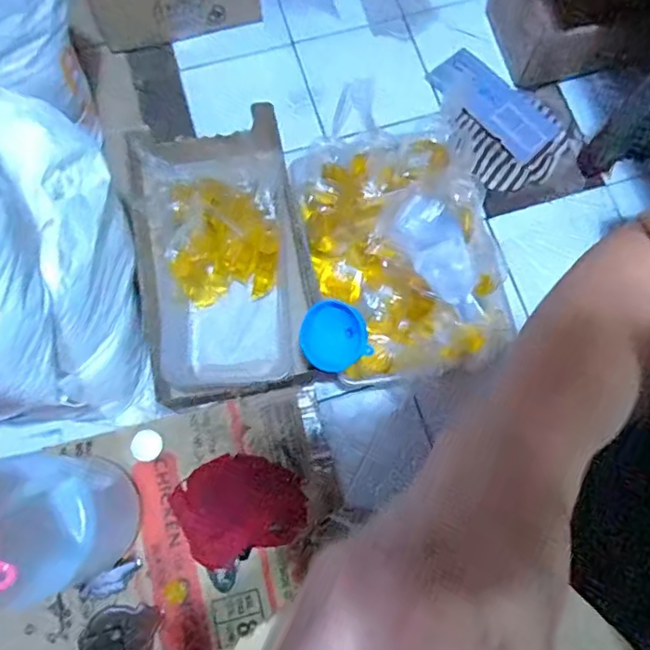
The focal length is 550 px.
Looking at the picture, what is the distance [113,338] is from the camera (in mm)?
698

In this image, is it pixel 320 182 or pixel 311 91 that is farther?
pixel 311 91

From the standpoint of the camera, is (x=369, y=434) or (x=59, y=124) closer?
(x=59, y=124)

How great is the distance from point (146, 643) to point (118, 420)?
0.283 meters

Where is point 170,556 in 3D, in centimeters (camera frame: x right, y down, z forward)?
(-20.2, 30.2, 72.2)

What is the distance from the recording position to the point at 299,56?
937 mm

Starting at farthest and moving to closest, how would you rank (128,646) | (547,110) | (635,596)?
1. (547,110)
2. (128,646)
3. (635,596)

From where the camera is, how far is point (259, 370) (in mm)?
784

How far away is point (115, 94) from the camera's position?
91.5 cm

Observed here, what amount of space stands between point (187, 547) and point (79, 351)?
0.289m

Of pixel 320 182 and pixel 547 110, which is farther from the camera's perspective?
pixel 547 110

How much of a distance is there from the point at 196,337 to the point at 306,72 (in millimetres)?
480

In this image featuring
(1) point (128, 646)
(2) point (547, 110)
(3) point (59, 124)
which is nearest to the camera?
(3) point (59, 124)

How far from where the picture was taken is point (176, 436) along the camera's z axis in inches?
29.60

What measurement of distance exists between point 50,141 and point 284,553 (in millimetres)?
566

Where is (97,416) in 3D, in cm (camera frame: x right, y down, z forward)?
(-31.0, 12.5, 75.3)

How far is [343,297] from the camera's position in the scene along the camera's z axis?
0.768 m

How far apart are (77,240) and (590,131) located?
79.2cm

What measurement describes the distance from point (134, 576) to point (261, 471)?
207mm

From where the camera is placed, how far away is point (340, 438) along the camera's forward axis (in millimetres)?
781

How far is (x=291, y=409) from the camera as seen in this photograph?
781 mm

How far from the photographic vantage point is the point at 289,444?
30.25 inches

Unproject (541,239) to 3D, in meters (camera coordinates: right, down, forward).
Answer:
(0.334, -0.132, 0.851)
